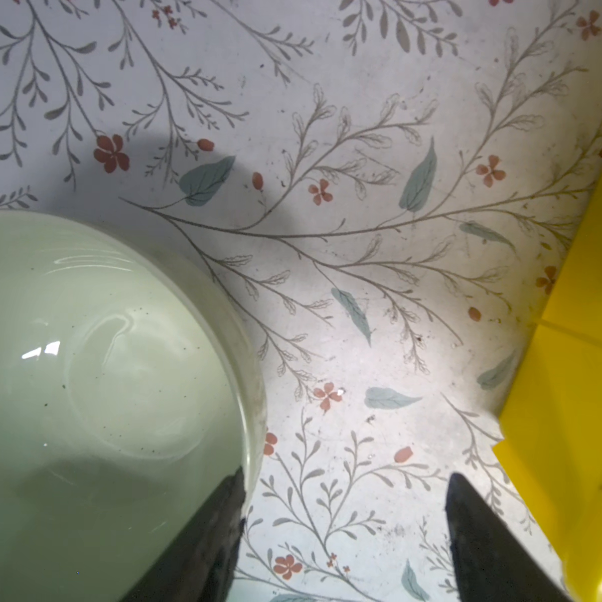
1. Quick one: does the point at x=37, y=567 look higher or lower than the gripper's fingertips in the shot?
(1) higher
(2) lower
(2) lower
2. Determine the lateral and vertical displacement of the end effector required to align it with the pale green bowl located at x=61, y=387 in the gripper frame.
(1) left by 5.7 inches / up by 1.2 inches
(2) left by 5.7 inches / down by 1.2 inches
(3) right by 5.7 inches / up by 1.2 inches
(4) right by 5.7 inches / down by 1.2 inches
(2) left by 5.7 inches / down by 1.2 inches
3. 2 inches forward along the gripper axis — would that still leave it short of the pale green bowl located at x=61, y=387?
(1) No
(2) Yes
(2) Yes
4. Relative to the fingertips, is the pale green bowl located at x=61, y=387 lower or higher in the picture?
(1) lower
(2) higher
(2) higher
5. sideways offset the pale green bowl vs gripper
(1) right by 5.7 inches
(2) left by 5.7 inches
(2) left by 5.7 inches
